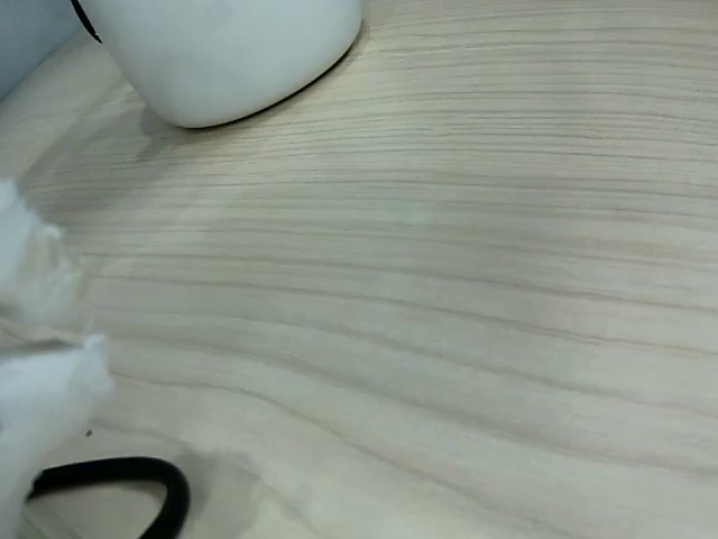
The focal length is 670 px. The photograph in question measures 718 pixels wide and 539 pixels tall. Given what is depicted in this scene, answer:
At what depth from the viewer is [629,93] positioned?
132mm

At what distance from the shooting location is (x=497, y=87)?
0.149m

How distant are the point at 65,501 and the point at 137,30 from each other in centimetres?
11.8

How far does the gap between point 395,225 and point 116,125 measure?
154mm

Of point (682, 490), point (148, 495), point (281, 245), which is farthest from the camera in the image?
point (281, 245)

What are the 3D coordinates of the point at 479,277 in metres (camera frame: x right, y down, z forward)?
(0.015, -0.001, 0.111)

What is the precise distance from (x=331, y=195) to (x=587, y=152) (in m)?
0.055

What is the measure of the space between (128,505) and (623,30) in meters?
0.156

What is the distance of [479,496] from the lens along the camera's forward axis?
84mm

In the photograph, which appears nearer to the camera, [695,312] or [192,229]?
[695,312]

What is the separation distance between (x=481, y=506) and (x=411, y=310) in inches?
1.53

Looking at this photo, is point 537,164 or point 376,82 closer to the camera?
point 537,164

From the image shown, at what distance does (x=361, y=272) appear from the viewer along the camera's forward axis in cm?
12.2

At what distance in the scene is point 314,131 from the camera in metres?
0.164

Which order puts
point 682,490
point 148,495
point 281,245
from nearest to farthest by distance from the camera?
point 682,490 → point 148,495 → point 281,245

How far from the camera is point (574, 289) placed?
10.2 centimetres

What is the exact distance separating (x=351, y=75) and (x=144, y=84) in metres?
0.061

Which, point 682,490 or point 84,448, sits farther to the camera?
point 84,448

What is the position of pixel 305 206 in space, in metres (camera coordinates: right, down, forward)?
(-0.018, -0.017, 0.143)

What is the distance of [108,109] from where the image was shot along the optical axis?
0.808ft

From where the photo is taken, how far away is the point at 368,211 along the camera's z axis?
0.438ft

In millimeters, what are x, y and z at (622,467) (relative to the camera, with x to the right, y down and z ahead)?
(30, 24, 79)

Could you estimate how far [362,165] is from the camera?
0.145m
